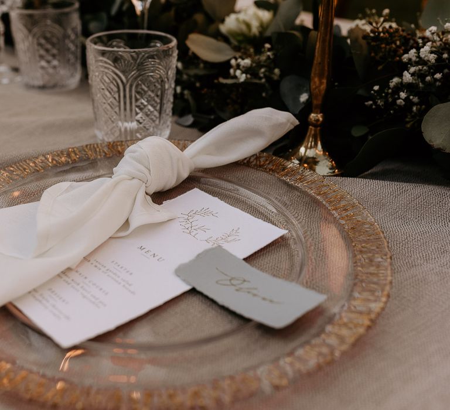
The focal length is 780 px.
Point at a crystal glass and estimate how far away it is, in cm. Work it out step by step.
Position in the image: (132, 82)
Edge pixels: (132, 30), (132, 139)
Size in pixels = 139 - 30 = 109 px
Real size: about 10.1 cm
Depth = focal length * real size / size in pixels = 780 * 10.1 / 109 = 72.3 cm
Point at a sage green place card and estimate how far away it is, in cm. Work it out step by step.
Position in the image: (248, 289)
Edge pixels: (182, 264), (310, 310)
Size in pixels = sqrt((310 - 182)^2 + (310 - 264)^2) = 136 px
Real size: about 8.8 cm
Depth = focal length * real size / size in pixels = 780 * 8.8 / 136 = 50.5 cm
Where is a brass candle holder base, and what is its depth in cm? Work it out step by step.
Position in the image: (313, 150)
Edge pixels: (310, 114), (319, 174)
Size in pixels = sqrt((319 - 310)^2 + (174 - 114)^2) = 61 px
Real size: about 5.4 cm
Depth = focal length * real size / size in pixels = 780 * 5.4 / 61 = 69.0 cm
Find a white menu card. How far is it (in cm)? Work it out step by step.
Position in the image: (139, 268)
Edge pixels: (34, 322), (247, 214)
Size in pixels = sqrt((247 - 34)^2 + (322 - 214)^2) = 239 px
Real size: about 16.2 cm
Depth = focal length * real size / size in pixels = 780 * 16.2 / 239 = 52.9 cm
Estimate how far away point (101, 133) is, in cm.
75.1
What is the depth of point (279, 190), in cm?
62.7
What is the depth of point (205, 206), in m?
0.61
